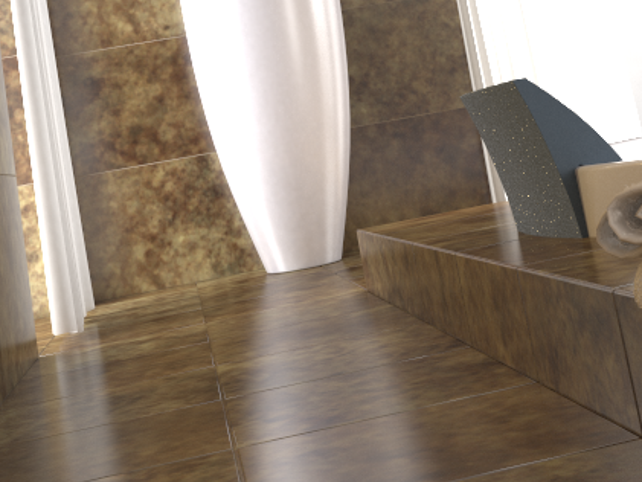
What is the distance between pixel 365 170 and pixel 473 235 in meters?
1.98

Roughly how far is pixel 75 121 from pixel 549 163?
248 centimetres

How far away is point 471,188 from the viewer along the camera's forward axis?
4.09 m

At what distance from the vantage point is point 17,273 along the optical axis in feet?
8.54

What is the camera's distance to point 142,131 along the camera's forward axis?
3979 millimetres

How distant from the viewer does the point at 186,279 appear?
4.01 meters

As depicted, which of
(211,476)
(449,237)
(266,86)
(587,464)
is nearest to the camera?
(587,464)

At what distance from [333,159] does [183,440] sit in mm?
2141

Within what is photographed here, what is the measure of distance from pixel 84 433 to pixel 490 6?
2.58 metres

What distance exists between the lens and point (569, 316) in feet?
4.41

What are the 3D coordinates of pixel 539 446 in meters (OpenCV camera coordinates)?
(0.19, 0.17, 1.24)

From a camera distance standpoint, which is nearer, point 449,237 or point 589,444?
point 589,444

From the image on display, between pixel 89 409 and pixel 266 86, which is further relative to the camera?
pixel 266 86

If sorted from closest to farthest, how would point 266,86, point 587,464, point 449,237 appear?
point 587,464 → point 449,237 → point 266,86

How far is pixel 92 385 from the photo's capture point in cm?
221

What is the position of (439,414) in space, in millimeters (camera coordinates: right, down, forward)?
(124, 171, 1462)

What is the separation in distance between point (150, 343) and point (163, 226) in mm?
1388

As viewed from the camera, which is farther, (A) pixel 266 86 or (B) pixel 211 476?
(A) pixel 266 86

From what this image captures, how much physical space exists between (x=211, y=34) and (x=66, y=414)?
6.01 feet

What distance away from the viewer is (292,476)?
4.31 ft

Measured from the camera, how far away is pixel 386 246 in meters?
2.46

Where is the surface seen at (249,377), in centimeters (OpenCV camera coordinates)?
(-10, 18, 197)

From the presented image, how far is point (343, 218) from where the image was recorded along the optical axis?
378 centimetres
